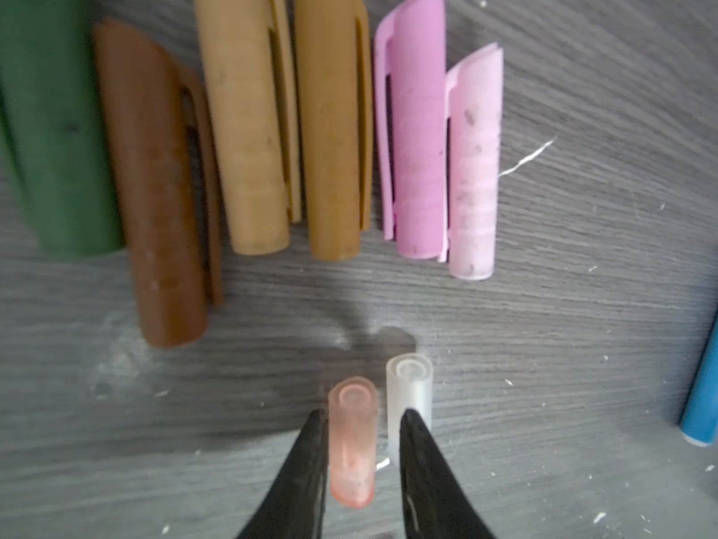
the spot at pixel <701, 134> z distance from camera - 124 mm
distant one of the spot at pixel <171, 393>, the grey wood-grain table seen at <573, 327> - the grey wood-grain table seen at <573, 327>
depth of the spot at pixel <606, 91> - 101 mm
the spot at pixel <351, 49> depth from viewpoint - 62 mm
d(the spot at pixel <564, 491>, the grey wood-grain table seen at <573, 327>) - 107 mm
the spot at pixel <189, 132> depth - 65 mm
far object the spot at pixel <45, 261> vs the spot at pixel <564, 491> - the spot at pixel <564, 491>
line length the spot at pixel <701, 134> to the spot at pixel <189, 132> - 194 mm
